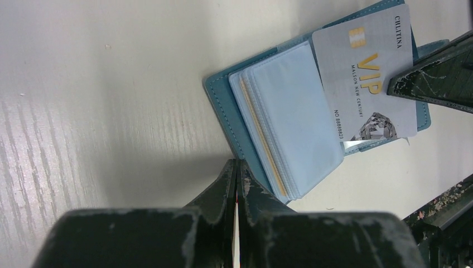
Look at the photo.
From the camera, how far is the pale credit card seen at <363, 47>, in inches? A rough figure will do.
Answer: The distance between the lens and the pale credit card seen at <363, 47> is 6 in.
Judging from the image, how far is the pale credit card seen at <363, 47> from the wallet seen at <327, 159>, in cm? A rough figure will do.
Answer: The pale credit card seen at <363, 47> and the wallet seen at <327, 159> sit about 8 cm from each other.
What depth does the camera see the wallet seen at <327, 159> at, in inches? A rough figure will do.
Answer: The camera is separated from the wallet seen at <327, 159> by 7 in.
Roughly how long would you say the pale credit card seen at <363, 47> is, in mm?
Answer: A ruler laid along the pale credit card seen at <363, 47> would read about 82 mm.
